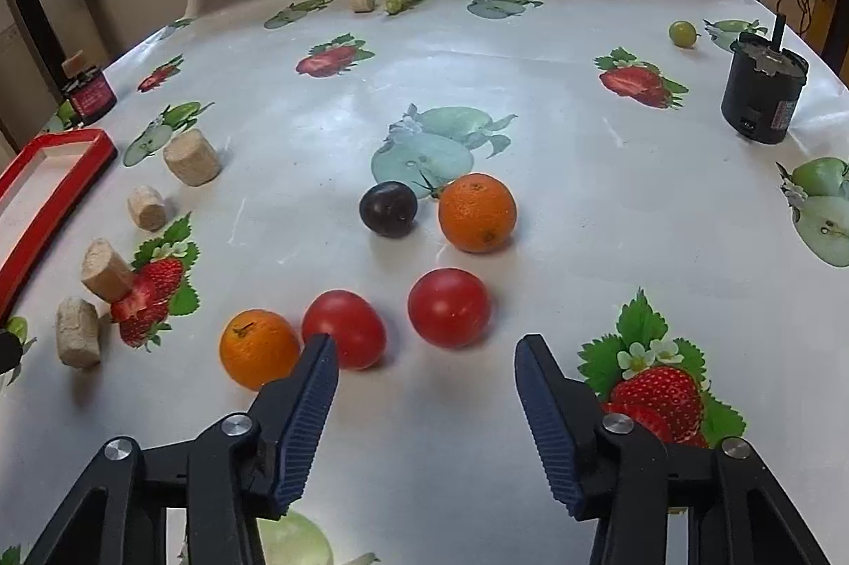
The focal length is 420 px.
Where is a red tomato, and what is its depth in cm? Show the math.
Pixel: (338, 314)
Endpoints: (312, 304), (382, 353)
Size in the image = √((382 - 312)² + (353 - 304)²) = 85 px
Actual size ≈ 3.4 cm
Depth = focal length · actual size / size in the image = 420 · 3.4 / 85 = 16.8 cm
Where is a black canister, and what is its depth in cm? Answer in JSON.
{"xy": [766, 78], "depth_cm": 19.7}
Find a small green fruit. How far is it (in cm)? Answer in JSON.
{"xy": [682, 35], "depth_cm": 31.4}
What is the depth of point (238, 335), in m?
0.15
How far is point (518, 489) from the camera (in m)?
0.13
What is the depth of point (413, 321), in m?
0.17
